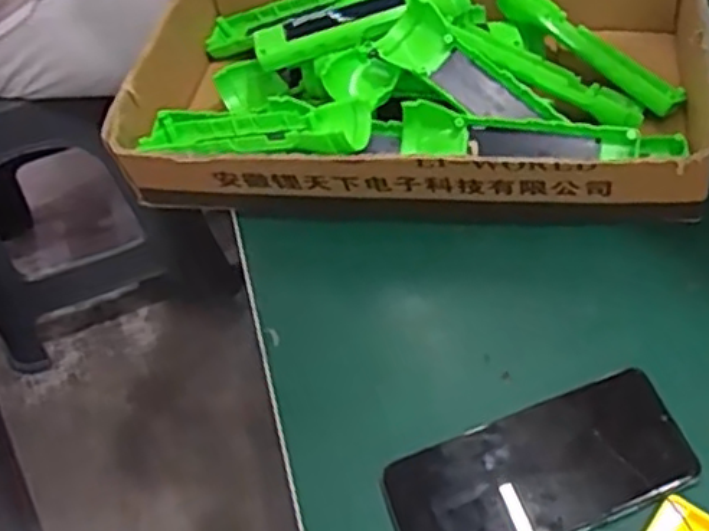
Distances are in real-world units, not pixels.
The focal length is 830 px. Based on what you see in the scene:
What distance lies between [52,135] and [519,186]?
2.604 ft

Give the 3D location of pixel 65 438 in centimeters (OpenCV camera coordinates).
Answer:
(-43.4, 25.8, 137.8)

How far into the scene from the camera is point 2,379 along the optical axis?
1421 mm

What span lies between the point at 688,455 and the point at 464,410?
129mm

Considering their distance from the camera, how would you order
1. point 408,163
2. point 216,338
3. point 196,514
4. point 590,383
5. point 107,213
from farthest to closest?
point 107,213, point 216,338, point 196,514, point 408,163, point 590,383

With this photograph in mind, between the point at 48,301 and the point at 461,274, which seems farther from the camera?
the point at 48,301

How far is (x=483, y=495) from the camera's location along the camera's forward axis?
1.487 ft

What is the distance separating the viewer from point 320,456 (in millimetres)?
501

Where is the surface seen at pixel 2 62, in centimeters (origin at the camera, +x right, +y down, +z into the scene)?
(-43.5, -25.7, 108.0)

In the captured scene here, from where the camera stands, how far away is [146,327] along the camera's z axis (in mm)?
1464

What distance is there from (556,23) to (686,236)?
0.642 ft

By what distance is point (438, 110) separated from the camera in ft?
1.824

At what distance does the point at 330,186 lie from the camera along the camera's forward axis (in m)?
0.569

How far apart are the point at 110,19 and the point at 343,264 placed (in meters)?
0.648

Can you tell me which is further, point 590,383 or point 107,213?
point 107,213

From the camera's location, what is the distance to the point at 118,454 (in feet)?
4.464

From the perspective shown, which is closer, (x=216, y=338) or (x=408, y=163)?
(x=408, y=163)

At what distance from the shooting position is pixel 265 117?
59.3 cm

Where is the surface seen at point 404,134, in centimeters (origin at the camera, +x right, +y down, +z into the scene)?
(3.5, -9.2, 57.6)

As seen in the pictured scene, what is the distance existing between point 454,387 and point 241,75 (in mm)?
307

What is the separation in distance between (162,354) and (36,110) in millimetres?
482

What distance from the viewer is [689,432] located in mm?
449

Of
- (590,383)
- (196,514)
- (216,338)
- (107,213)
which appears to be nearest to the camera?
(590,383)
